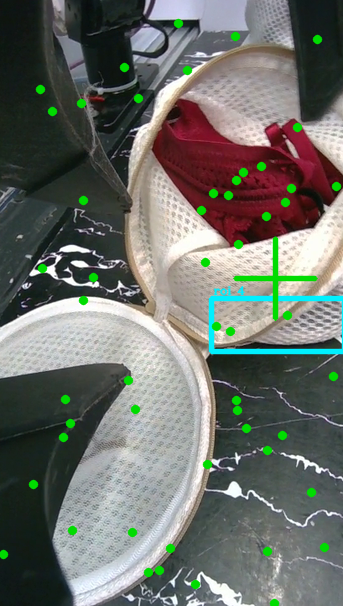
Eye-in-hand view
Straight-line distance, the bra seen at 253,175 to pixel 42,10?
14.7 centimeters
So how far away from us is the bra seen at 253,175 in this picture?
17.9 centimeters
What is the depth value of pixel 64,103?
7.7 centimeters
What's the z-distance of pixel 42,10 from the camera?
4.6 centimeters
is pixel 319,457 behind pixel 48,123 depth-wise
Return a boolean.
true
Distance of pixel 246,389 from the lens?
20.7 centimeters
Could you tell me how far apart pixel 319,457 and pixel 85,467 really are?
11.8 centimeters
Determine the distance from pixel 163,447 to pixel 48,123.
16.1 centimeters
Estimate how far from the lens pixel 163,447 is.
18.8 centimeters
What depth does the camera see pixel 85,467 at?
18.5 centimeters
